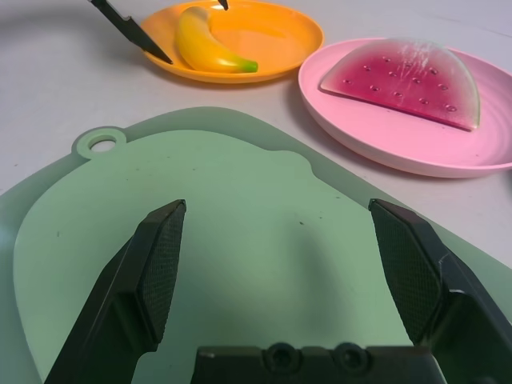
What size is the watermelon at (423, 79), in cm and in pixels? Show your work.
True size ≈ 11.8 cm
Opposite edges: (343, 57), (478, 94)
Size in the image = √((478 − 343)² + (94 − 57)²) = 140 px
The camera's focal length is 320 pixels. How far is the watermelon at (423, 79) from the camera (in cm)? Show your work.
Distance = focal length × true size / size in the image = 320 × 11.8 / 140 = 27.0 cm
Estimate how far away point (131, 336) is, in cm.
8.2
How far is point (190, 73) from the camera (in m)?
0.293
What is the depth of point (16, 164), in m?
0.226
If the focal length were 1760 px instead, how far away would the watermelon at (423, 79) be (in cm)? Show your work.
Distance = focal length × true size / size in the image = 1760 × 11.8 / 140 = 148.3 cm
